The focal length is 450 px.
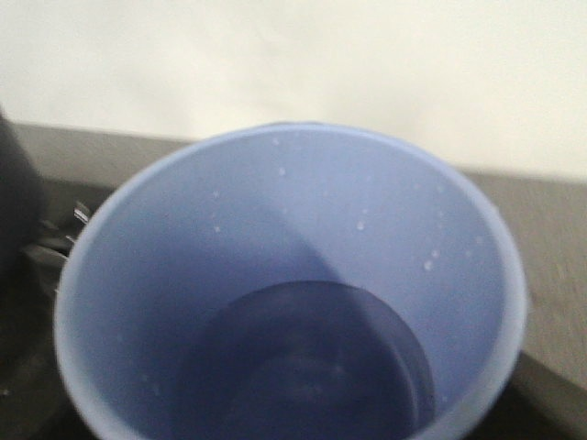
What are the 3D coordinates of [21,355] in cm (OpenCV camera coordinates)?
(-15.6, 8.2, 25.7)

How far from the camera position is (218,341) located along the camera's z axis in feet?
0.433

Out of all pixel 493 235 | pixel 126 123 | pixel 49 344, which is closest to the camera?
pixel 493 235

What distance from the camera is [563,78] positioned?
0.341 m

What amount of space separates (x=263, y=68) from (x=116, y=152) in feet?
0.620

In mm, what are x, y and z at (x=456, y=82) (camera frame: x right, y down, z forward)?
(129, -104, 367)

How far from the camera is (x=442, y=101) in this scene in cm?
37.9

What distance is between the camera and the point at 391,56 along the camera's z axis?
37.1 centimetres

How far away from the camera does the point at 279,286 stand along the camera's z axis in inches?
5.60

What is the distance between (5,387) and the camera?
0.801ft

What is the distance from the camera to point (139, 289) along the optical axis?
0.102 meters

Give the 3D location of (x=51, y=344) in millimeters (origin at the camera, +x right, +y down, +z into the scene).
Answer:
(-144, 78, 266)

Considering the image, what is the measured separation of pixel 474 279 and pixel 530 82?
313 mm

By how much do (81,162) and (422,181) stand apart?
1.451ft

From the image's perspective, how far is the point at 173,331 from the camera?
11.5 cm

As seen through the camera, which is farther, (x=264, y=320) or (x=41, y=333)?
(x=41, y=333)

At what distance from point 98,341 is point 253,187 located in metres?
0.053

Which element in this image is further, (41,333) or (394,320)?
(41,333)

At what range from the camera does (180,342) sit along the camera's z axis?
0.118 metres

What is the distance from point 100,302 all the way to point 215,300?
0.144ft

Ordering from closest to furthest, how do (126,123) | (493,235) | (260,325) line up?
(493,235) < (260,325) < (126,123)

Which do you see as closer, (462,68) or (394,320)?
(394,320)

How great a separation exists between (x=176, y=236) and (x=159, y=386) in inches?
1.39
